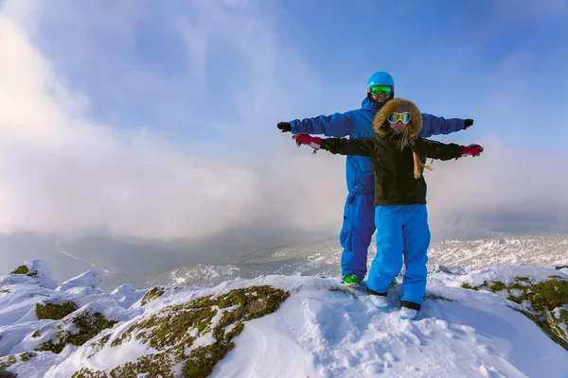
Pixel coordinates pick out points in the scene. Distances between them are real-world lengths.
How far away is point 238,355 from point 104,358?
2478 millimetres

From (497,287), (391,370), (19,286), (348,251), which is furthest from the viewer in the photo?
(19,286)

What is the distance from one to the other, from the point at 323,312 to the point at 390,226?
177 centimetres

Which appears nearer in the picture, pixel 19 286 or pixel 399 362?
pixel 399 362

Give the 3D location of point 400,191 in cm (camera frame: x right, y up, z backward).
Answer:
(193, -4, -499)

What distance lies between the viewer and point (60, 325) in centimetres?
858

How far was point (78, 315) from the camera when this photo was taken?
8.77 meters

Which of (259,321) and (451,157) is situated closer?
(259,321)

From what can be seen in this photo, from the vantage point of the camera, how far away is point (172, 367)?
4.07 meters

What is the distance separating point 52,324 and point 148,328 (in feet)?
18.7

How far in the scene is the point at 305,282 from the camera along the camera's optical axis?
5496 mm

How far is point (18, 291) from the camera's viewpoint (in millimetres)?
15594

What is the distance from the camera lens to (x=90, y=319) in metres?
8.70

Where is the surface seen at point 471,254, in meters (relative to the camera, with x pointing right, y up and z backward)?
(43.93, -15.38, -70.69)

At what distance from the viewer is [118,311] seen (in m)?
9.49

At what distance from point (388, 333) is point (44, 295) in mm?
17216

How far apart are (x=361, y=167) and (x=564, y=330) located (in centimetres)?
551

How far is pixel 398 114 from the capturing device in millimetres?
5043

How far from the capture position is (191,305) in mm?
5547

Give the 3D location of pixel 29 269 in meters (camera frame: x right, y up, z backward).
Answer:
(-19.39, -6.17, -23.06)

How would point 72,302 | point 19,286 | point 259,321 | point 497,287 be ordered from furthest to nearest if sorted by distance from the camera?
point 19,286
point 72,302
point 497,287
point 259,321

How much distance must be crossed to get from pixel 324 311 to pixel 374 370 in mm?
1169

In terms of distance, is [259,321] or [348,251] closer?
[259,321]
